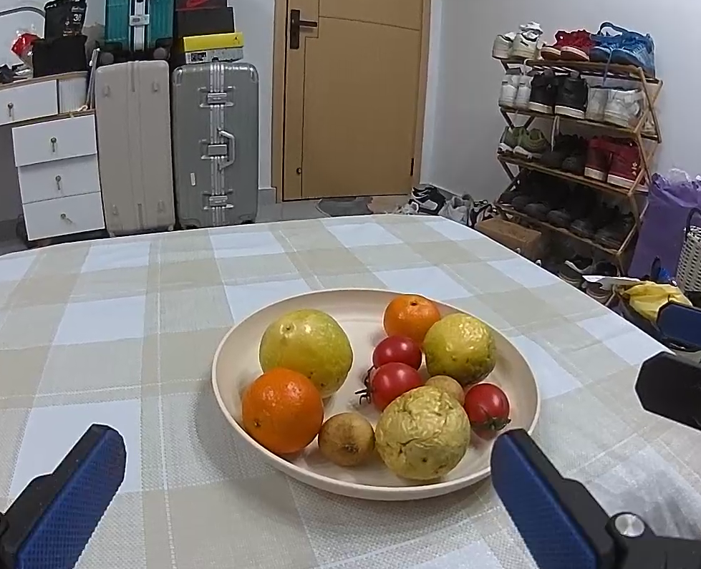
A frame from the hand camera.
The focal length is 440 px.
Which is farther away in this picture, the spot at pixel column 524, row 165 or the spot at pixel column 23, row 318? -> The spot at pixel column 524, row 165.
How far is the spot at pixel column 453, row 17 from where the picture was taken? -> 2.53 m.
Tell me by how much the spot at pixel column 268, row 47 is farther from the camera than the spot at pixel column 204, row 444. -> 2.03 m.
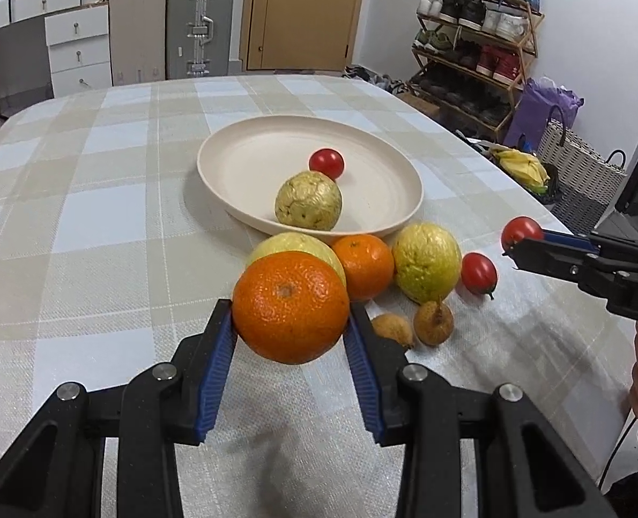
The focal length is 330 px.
Which is farther away in this picture, the spot at pixel column 272, row 113 or the spot at pixel column 264, row 19? -> The spot at pixel column 264, row 19.
How far is the spot at pixel column 297, row 496 from where the picture was taken? -> 0.14 m.
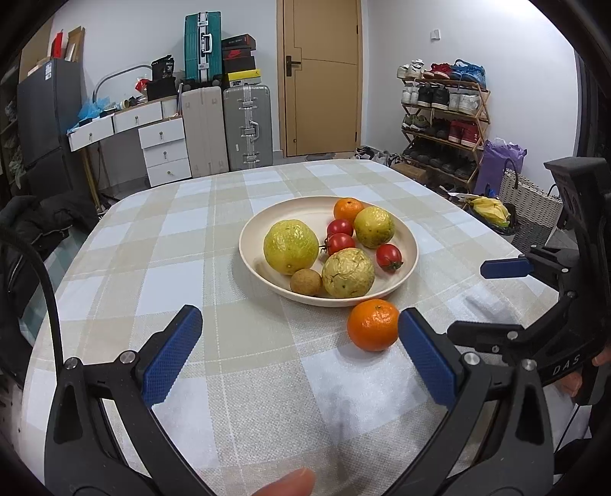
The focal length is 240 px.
Which is farther away in this picture, the spot at pixel column 280, row 99 or the spot at pixel column 392, row 352? -> The spot at pixel column 280, row 99.
How far is the spot at pixel column 243, row 182 from where the picture was taken? -> 0.54 m.
